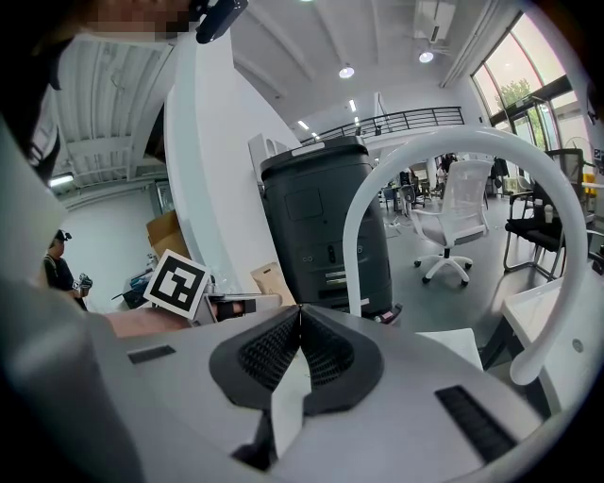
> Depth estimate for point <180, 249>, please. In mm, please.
1105 millimetres
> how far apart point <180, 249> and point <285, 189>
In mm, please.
1230 millimetres
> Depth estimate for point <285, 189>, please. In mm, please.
600 millimetres
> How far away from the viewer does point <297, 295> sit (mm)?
743 millimetres
